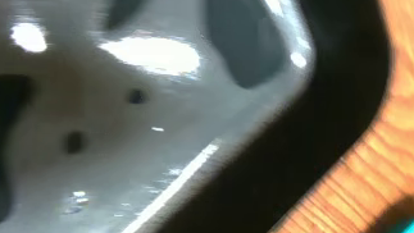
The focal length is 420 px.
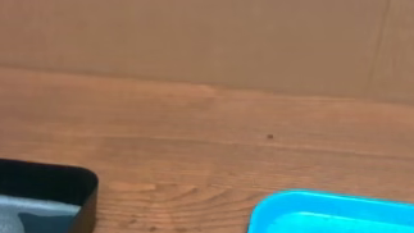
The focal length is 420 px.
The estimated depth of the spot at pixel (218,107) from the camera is 56.1 cm.
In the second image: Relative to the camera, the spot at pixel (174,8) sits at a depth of 59.1 cm.
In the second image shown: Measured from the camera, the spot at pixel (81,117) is 52.4 cm away.
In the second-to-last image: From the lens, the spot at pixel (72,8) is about 12.0 cm away.
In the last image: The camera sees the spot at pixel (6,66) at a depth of 65.9 cm.
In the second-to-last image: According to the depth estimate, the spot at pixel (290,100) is 16.3 cm from the camera.
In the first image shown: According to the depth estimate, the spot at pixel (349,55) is 14.9 cm from the camera.
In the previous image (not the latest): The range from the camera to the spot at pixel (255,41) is 15.0 cm.
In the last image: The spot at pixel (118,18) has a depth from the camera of 61.0 cm.
